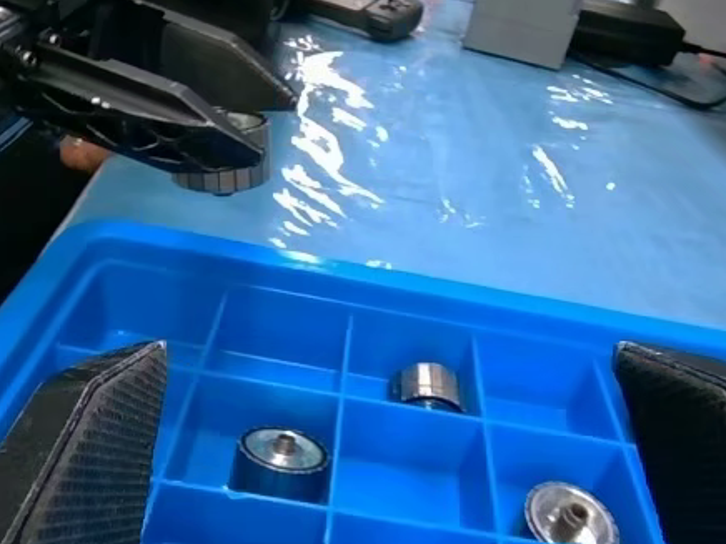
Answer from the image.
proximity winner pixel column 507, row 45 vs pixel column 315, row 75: Pixel column 315, row 75.
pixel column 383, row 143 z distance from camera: 0.55 metres.
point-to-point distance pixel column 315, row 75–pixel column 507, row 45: 0.29 metres.
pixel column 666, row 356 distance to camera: 0.09 metres.
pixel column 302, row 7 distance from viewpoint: 0.83 metres.
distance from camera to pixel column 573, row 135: 0.64 metres.
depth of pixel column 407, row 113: 0.61 metres.
